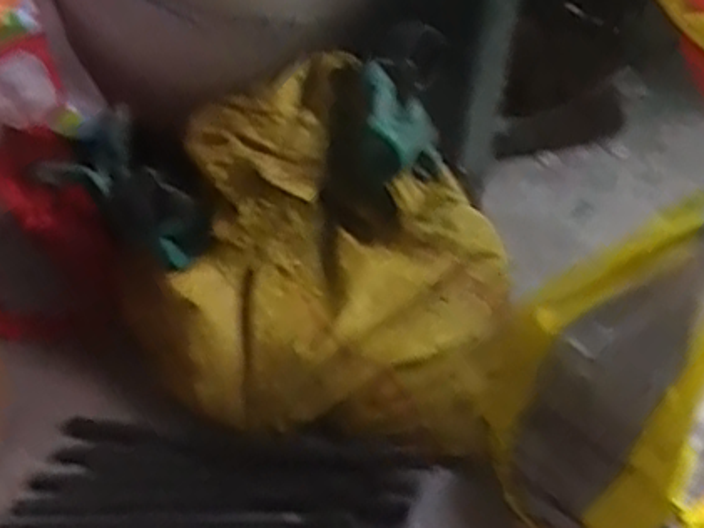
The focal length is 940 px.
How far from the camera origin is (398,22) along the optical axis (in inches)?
26.81

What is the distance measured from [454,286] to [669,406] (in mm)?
192

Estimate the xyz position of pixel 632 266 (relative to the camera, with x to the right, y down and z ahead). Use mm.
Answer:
(166, 1, 564)

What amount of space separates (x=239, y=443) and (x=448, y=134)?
285 mm

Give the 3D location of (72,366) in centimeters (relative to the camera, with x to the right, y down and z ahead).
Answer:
(-21.2, 7.8, 71.0)

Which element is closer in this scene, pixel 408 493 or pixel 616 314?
pixel 616 314

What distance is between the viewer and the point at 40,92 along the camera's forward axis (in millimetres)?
605

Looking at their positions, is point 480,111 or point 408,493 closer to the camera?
point 408,493

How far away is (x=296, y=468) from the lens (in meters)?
0.642

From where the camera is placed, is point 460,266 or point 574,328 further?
point 460,266

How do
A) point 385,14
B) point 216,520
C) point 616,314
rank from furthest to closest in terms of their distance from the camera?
point 385,14 → point 216,520 → point 616,314

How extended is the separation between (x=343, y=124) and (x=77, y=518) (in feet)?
1.093

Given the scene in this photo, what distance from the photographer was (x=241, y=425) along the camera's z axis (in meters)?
0.649

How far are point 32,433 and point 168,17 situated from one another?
1.172ft

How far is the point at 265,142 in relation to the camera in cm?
68.0

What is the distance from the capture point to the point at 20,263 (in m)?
0.718

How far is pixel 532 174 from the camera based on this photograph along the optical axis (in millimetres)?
910

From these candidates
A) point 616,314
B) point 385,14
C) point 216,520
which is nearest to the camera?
point 616,314

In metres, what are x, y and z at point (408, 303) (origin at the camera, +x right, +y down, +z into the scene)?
(0.041, 0.028, 0.683)

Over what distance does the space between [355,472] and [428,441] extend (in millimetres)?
56

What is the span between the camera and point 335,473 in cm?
64.6

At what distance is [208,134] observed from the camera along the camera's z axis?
0.663m

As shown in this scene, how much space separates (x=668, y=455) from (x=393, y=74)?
32.2 cm
